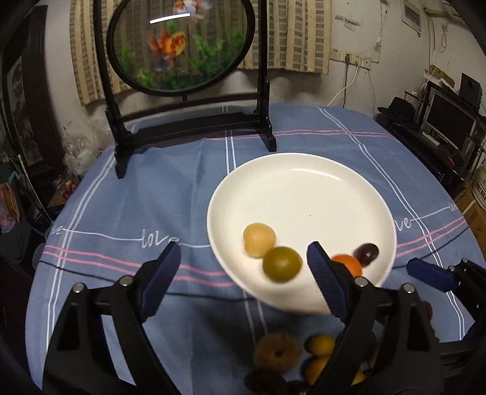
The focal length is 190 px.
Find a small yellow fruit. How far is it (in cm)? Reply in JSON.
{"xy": [323, 342], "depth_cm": 12.1}
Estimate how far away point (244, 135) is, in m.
0.439
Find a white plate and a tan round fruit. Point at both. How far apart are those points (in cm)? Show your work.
White plate: at (309, 198), depth: about 27.3 cm
Tan round fruit: at (258, 236), depth: about 19.2 cm
Difference across the image: about 9.3 cm
Depth difference = 27.3 - 19.2 = 8.1 cm
Straight-line distance = sqrt(difference across the image^2 + depth difference^2) = sqrt(9.3^2 + 8.1^2) = 12.3 cm
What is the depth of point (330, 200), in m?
0.268
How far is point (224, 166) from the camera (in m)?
0.346
